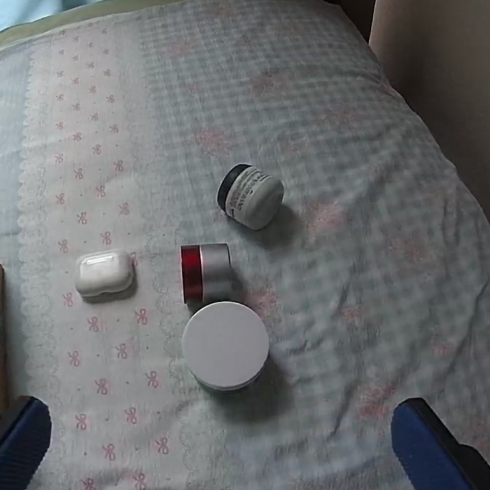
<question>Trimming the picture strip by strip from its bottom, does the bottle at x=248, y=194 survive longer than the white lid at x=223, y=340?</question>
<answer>yes</answer>
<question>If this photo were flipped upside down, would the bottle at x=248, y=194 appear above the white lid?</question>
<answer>no</answer>
